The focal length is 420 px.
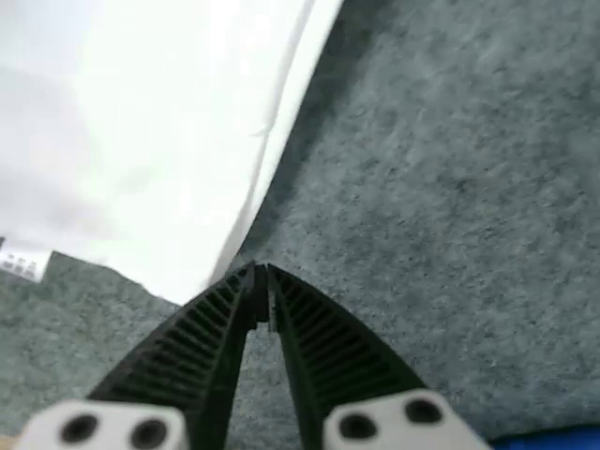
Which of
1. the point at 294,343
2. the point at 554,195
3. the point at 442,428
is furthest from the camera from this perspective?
the point at 554,195

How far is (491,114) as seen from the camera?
0.435 feet

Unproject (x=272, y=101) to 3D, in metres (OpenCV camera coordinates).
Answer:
(-0.006, -0.035, 0.126)

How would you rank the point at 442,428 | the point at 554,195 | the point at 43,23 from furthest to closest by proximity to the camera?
the point at 554,195, the point at 43,23, the point at 442,428

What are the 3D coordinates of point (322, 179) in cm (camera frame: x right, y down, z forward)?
(0.9, -1.3, 13.8)

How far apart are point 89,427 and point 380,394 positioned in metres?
0.052

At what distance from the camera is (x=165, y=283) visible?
149 mm

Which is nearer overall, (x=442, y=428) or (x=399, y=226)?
(x=442, y=428)

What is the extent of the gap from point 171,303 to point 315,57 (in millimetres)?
96

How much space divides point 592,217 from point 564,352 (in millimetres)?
56

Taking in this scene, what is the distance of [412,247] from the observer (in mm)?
148

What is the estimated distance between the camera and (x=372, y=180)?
139 mm

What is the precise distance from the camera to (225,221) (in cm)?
14.1

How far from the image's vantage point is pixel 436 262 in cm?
15.1

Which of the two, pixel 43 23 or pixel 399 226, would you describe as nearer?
pixel 43 23

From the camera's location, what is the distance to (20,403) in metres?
0.165

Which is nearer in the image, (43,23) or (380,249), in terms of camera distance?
(43,23)

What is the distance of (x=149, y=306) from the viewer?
0.152 metres

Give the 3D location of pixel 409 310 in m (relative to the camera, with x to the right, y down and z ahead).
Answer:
(0.043, 0.034, 0.158)

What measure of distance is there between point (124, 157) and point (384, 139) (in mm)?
82

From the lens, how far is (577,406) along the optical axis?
17.8 centimetres

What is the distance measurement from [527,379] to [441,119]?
114mm

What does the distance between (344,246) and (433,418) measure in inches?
2.99
